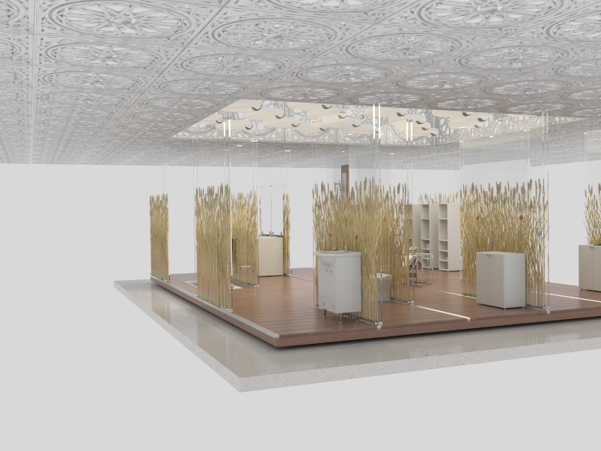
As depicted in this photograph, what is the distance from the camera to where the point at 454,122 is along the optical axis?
1310 cm

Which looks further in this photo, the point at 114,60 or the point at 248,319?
the point at 248,319

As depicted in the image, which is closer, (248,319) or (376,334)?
(376,334)

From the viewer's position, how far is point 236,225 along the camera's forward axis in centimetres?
1271

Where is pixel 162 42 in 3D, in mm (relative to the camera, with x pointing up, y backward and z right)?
(1567, -5687, -1179)

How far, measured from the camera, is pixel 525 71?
7062 millimetres

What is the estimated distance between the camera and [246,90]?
26.1ft

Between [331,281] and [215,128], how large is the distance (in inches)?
110

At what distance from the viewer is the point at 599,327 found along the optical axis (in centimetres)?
825

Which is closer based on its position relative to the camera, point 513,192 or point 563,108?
point 513,192

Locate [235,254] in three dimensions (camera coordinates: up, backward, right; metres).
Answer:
(-0.56, -12.80, -1.25)

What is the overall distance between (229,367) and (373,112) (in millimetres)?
3281

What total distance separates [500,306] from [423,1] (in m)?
5.28

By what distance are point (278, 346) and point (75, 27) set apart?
3762 mm

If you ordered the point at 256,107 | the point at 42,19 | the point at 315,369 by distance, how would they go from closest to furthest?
the point at 42,19
the point at 315,369
the point at 256,107

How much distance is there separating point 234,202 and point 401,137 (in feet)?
14.4

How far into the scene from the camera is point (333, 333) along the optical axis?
293 inches

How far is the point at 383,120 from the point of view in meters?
14.9

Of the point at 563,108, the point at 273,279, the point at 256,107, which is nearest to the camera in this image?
the point at 563,108

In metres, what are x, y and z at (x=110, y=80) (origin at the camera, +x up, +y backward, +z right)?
(1.59, -7.31, -2.09)

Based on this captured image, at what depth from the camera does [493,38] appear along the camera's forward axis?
5686 mm

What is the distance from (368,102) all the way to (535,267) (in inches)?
127

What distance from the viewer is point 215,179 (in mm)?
9232
